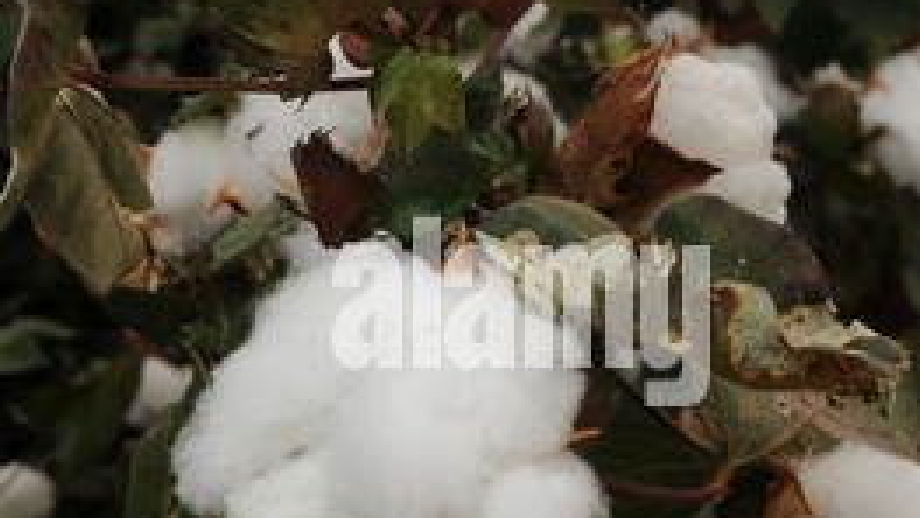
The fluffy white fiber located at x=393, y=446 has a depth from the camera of 48.8 cm.
